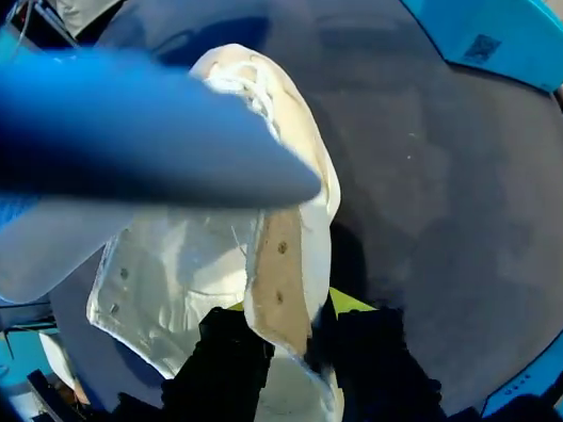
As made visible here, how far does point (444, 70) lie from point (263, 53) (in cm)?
20.0

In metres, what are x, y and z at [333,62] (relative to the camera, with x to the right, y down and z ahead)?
(0.047, -0.145, 0.180)

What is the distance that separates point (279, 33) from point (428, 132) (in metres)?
0.190

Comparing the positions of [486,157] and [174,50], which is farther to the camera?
[174,50]

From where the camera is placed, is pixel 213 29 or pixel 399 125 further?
pixel 213 29

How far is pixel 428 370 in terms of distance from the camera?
0.429 feet

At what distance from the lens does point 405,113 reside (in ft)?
0.537

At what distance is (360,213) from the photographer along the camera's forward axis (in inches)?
6.27

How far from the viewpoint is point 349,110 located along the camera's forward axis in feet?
0.561

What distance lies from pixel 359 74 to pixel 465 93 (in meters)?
0.125

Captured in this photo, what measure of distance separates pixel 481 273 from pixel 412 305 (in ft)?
0.254

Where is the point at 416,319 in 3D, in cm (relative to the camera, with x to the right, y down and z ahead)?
(10.6, 8.8, 14.1)

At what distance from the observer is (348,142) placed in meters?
0.168

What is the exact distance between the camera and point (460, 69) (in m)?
0.160

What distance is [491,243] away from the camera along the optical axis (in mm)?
136

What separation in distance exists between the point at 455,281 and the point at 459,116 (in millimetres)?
158

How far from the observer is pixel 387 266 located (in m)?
0.151

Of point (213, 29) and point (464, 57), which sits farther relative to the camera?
point (213, 29)

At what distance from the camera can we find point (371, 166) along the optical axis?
0.533ft

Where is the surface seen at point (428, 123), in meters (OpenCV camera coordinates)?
(0.130, -0.080, 0.159)

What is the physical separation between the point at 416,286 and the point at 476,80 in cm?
24.8
